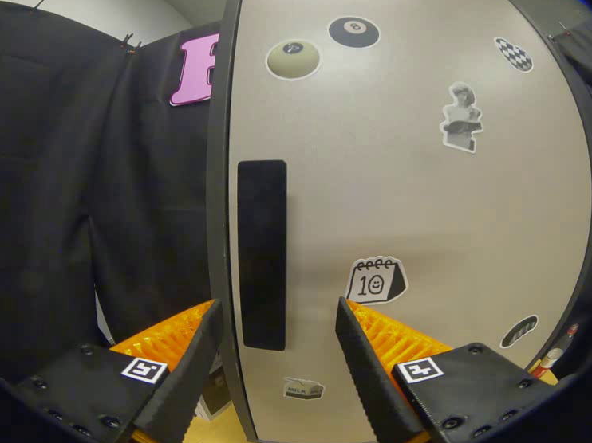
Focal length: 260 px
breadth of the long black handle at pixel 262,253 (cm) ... 3.0
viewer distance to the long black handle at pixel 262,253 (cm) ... 15.4
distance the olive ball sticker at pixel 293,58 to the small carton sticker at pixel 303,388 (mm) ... 340
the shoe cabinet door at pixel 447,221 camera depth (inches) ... 6.3
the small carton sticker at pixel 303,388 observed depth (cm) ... 18.9
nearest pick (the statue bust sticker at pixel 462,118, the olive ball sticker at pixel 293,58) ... statue bust sticker
